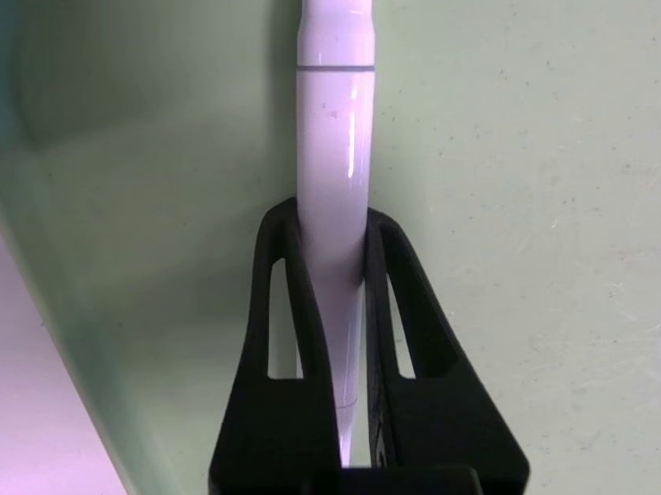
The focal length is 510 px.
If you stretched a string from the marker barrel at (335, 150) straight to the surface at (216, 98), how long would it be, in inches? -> 1.4 in
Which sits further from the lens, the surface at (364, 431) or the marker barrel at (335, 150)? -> the surface at (364, 431)
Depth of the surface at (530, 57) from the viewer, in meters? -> 0.119 m
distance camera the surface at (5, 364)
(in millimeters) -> 135 mm
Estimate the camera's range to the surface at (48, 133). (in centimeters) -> 11.4 cm
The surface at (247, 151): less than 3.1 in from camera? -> no
